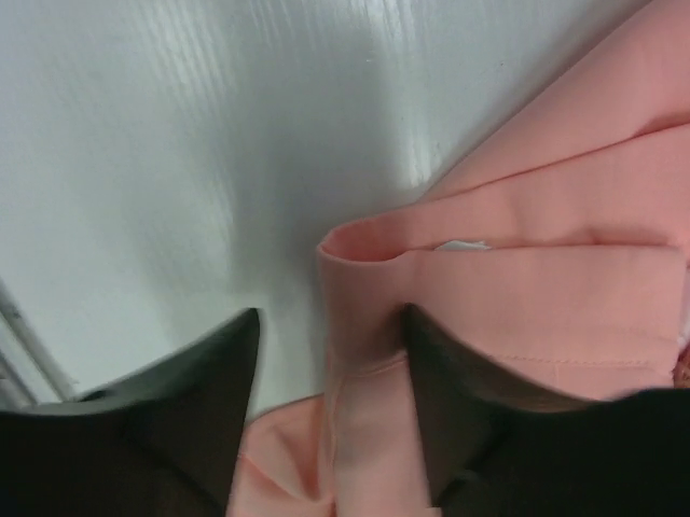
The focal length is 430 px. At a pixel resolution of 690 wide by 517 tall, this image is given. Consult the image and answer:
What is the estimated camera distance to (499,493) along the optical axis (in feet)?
0.210

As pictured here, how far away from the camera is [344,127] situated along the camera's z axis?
0.138 m

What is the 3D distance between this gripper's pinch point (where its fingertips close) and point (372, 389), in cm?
3.1

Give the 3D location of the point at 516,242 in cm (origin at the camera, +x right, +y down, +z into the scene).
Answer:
(5.6, -0.6, 14.1)

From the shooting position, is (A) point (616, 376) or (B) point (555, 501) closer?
(B) point (555, 501)

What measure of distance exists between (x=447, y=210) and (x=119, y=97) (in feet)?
0.362

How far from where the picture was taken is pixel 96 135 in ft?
0.450

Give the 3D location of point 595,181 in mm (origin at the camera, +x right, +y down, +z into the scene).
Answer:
(79, -25, 134)

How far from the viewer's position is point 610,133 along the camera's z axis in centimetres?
13.1

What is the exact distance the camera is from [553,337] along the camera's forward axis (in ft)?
0.485

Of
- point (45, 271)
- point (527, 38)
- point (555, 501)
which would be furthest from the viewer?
point (45, 271)

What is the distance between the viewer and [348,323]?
14.0 cm

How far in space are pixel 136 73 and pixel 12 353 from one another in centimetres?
12.8

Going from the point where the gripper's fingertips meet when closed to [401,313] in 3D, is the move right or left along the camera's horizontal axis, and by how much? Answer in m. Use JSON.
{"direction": "right", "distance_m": 0.023}

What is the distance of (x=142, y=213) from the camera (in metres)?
0.149

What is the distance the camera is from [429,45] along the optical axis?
128 millimetres

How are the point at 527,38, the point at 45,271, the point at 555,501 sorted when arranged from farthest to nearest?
the point at 45,271 → the point at 527,38 → the point at 555,501

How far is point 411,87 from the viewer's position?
5.23 inches

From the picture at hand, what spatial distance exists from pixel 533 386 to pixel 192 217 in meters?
0.120

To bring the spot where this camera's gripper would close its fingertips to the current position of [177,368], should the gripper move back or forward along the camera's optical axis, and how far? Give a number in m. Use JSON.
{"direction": "back", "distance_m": 0.059}

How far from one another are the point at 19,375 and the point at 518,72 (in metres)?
0.224

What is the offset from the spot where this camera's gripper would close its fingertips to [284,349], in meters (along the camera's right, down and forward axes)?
(-0.021, 0.017, 0.026)

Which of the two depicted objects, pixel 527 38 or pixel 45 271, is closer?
pixel 527 38

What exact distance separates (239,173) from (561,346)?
126 mm

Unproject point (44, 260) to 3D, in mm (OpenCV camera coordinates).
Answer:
(-112, -1, 156)

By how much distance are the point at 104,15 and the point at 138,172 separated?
46mm
